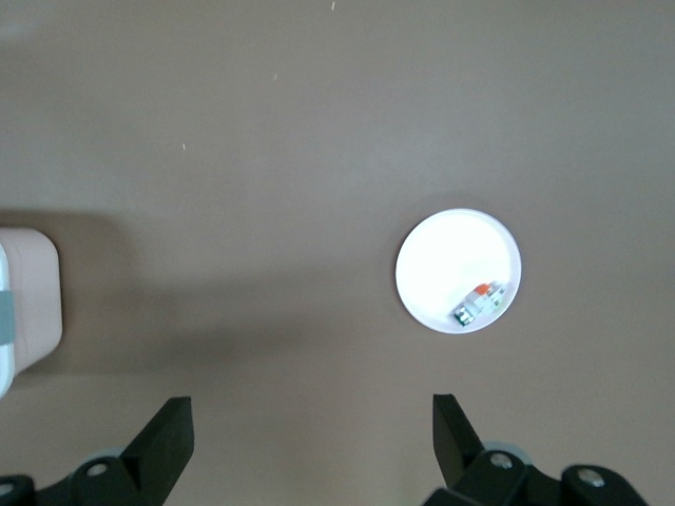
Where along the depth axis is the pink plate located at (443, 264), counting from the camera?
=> ~60.8 cm
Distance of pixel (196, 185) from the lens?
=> ~60.3 cm
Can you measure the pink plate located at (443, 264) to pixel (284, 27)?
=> ~41.2 cm
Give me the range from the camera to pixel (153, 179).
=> ~60.3 cm
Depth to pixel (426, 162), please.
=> ~59.9 cm
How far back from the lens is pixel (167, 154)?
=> ~59.9 cm
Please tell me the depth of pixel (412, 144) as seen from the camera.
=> ~59.6 cm
